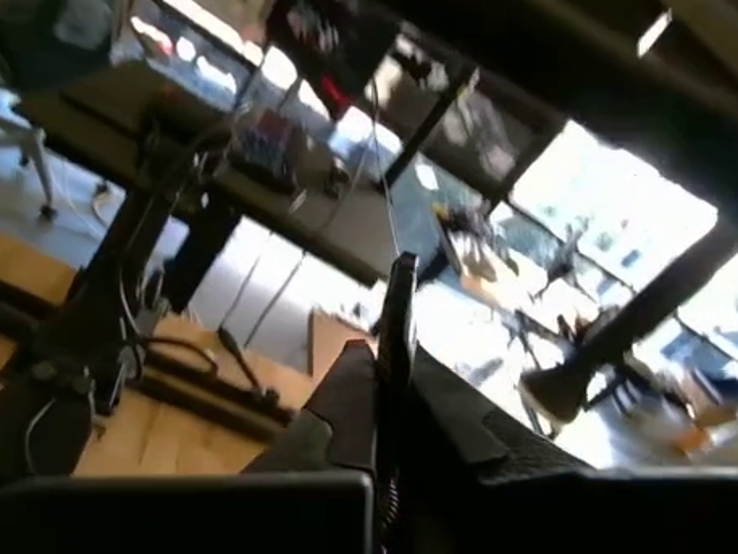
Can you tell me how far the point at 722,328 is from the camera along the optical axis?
4.281 meters

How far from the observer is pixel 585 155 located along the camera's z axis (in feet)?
11.819

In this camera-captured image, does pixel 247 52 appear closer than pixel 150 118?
No

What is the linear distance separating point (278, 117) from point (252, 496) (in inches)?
53.45

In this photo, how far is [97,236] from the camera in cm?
213.5

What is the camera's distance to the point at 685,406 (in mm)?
2777

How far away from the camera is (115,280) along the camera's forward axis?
40.3cm

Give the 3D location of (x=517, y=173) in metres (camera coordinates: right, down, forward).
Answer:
(1.009, -0.708, 3.643)

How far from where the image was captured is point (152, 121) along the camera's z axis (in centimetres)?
46.6

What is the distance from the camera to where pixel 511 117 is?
348.5 cm

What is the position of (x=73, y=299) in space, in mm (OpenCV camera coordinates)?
(-235, 18, 399)

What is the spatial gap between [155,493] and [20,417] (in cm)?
32.4

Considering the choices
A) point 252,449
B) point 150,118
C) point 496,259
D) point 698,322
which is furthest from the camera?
point 698,322

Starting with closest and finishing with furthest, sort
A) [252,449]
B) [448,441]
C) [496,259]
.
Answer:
[448,441] < [252,449] < [496,259]

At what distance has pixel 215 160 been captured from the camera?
1.640 ft

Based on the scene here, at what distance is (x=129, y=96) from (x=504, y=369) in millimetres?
2848

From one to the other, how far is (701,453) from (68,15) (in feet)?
17.632

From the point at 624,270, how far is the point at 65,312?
4.064m

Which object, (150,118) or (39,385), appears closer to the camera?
(39,385)

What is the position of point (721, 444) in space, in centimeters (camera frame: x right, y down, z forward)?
(285.5, 136.8, 441.2)

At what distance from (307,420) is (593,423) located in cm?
414.2

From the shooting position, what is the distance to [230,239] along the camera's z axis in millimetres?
1007
